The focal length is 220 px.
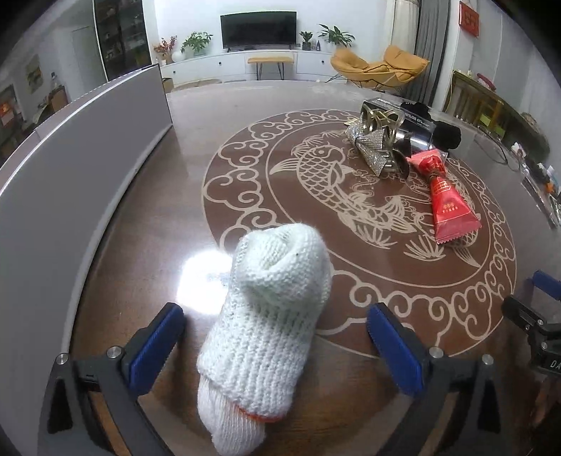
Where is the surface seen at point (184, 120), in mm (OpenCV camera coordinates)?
(-141, -163, 277)

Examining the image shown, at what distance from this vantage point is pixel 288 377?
2.52 inches

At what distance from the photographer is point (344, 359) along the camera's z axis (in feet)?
0.315

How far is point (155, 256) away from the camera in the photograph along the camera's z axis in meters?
0.134

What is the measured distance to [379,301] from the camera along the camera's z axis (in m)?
0.116

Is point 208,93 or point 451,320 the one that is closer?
point 451,320

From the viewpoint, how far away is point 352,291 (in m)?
0.121

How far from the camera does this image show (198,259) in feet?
0.437

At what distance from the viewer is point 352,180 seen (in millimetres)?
185

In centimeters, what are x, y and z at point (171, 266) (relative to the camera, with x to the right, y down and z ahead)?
(-7.2, 2.4, 13.0)

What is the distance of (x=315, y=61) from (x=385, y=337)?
286.8 cm

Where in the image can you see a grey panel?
[76, 167]

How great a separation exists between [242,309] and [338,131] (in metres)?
0.245

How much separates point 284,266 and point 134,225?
0.150 meters

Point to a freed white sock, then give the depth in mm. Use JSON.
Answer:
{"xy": [272, 316], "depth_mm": 69}

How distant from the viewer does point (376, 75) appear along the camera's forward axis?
4.355ft

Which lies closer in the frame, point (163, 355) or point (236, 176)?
point (163, 355)

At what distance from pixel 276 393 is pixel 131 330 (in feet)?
0.325
